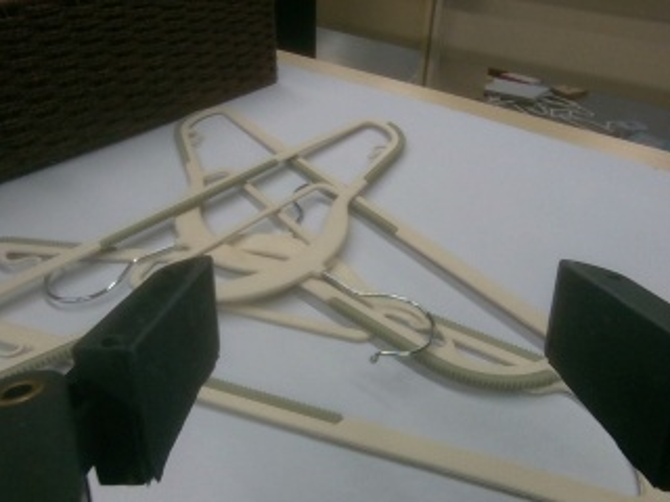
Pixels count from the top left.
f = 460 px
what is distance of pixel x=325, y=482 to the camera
18.4 cm
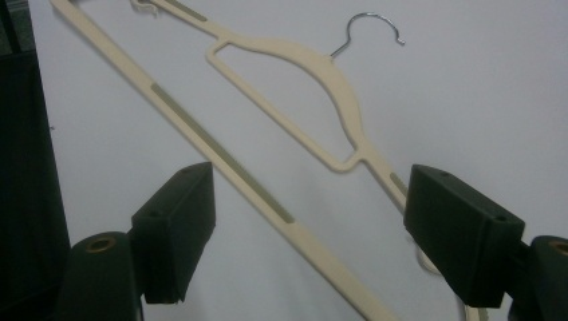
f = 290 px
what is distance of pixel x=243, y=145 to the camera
21.2 cm
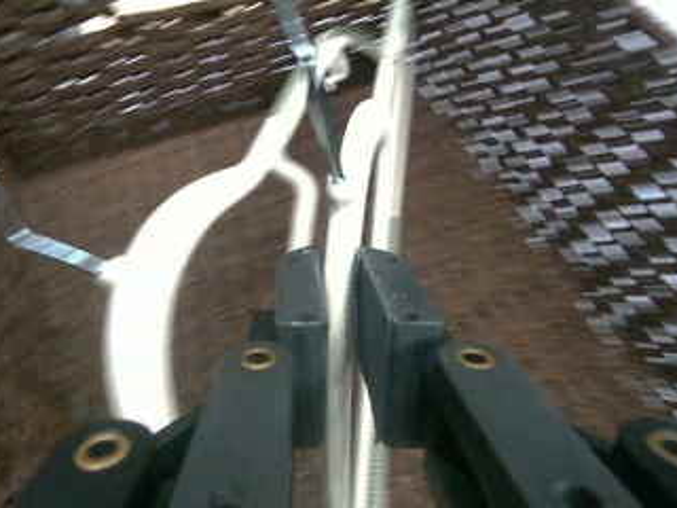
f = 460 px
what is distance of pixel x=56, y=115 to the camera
22.6 cm
